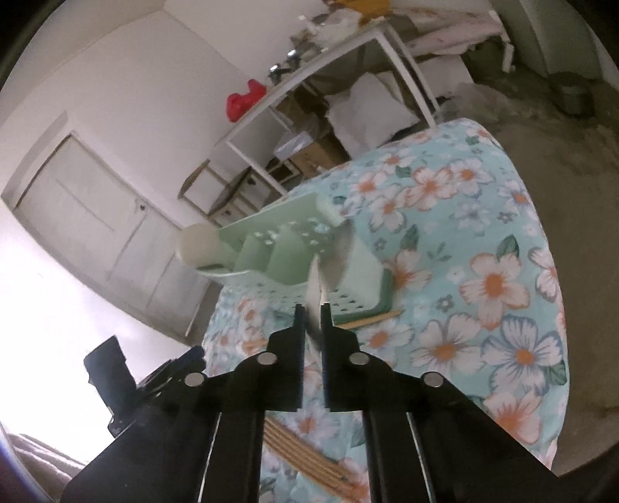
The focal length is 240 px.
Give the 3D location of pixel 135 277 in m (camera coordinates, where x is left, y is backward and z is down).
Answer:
(1.332, -1.380, 0.162)

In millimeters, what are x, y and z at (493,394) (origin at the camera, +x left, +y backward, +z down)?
(-115, -103, 91)

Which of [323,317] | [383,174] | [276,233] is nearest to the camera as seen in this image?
[323,317]

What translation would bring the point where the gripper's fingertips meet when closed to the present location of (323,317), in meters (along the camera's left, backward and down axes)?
(-0.002, 0.029, -0.010)

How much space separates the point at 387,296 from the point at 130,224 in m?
1.865

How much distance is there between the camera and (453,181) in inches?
8.46

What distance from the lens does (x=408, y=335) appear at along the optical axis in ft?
0.575

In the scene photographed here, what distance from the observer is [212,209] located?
1579mm

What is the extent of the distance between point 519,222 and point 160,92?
2.353 meters

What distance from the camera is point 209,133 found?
1709 millimetres

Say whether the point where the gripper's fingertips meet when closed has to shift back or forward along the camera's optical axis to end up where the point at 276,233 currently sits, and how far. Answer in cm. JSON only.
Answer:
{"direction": "forward", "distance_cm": 7.2}

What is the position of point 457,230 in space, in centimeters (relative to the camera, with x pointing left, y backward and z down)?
(-12.6, -18.7, -2.3)

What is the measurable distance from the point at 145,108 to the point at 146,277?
53.70 inches

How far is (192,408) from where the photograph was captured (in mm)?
53

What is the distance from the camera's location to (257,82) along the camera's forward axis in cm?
102.2

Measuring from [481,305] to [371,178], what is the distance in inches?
8.48

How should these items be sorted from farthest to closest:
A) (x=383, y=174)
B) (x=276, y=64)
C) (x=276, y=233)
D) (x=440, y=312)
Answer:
(x=276, y=64), (x=383, y=174), (x=276, y=233), (x=440, y=312)

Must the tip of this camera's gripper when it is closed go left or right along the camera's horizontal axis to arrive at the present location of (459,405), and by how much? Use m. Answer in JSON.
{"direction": "right", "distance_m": 0.041}

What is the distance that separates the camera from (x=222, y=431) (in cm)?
4.5

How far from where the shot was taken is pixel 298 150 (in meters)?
1.366

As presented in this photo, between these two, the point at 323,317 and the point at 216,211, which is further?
the point at 216,211

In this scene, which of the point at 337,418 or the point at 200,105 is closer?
the point at 337,418

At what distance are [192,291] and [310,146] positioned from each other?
1410 mm

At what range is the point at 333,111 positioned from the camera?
1252 mm

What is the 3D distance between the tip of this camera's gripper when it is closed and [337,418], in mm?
109

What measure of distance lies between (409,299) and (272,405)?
0.162 meters

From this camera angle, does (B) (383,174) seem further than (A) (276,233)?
Yes
